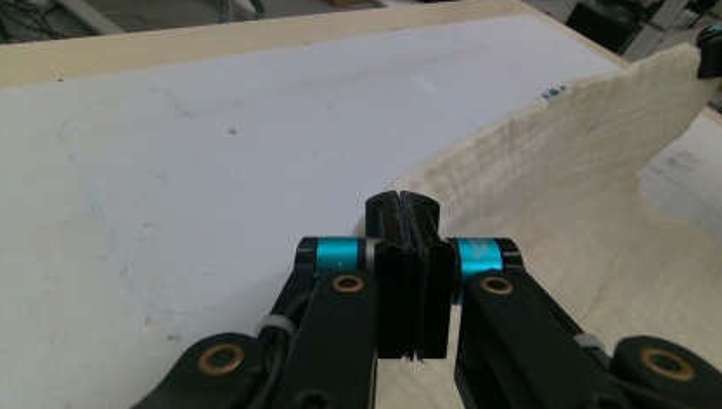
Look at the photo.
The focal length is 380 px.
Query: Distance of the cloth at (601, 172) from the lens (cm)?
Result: It's about 25.9 cm away.
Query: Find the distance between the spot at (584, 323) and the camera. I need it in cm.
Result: I'd say 21.7 cm.
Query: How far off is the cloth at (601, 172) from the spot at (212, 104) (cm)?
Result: I get 28.1 cm.
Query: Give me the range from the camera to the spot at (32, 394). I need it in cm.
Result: Close to 14.2 cm.
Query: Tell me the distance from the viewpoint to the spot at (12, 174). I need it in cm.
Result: Close to 20.2 cm.
